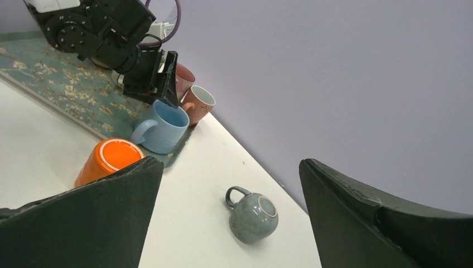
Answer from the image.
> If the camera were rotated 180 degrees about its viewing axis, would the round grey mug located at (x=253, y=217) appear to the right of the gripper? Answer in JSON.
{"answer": "no"}
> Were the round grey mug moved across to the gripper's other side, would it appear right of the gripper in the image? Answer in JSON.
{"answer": "no"}
